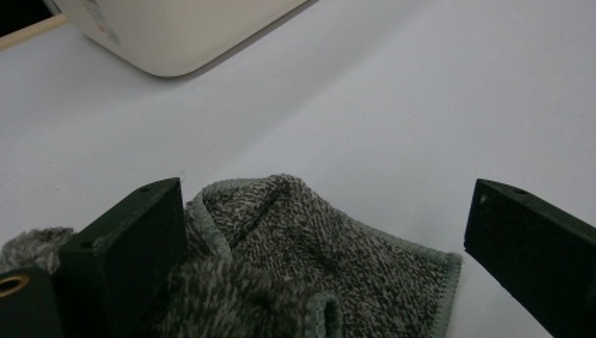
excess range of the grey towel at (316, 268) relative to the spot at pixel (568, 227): 6.1 cm
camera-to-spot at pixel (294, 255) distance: 12.8 cm
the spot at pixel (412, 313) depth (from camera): 10.8 cm
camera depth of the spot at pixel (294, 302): 9.5 cm
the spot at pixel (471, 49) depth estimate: 22.1 cm
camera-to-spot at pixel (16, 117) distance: 21.6 cm
